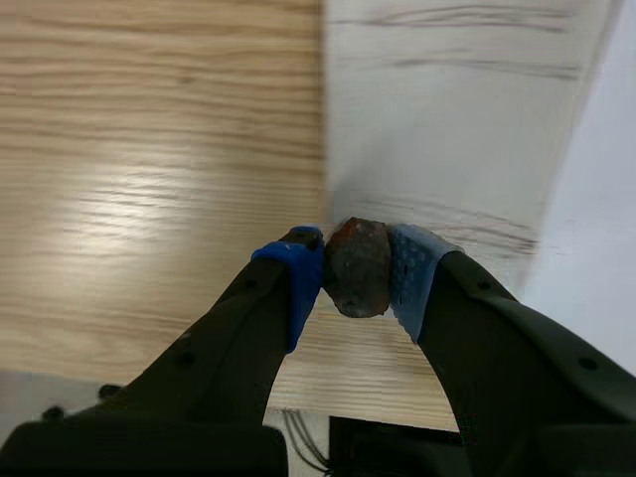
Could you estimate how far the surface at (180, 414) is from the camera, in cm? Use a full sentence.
The distance between the camera and the surface at (180, 414) comes out to 6.1cm.
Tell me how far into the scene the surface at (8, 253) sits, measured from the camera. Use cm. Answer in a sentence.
From where the picture was taken, the surface at (8, 253) is about 16.5cm away.
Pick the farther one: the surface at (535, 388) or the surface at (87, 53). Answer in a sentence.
Of the surface at (535, 388) and the surface at (87, 53), the one with the larger depth is the surface at (87, 53).
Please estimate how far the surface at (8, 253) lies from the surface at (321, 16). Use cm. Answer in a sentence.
As the crow flies, the surface at (8, 253) to the surface at (321, 16) is 16.1cm.
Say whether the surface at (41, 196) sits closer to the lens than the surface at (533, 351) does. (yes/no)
no
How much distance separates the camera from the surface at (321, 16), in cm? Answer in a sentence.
Relative to the camera, the surface at (321, 16) sits at a depth of 10.1cm.
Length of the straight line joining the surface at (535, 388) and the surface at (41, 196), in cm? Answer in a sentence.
A string stretched from the surface at (535, 388) to the surface at (41, 196) would measure 16.9cm.
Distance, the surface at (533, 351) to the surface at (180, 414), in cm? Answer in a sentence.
Measured point to point, the surface at (533, 351) and the surface at (180, 414) are 6.4cm apart.
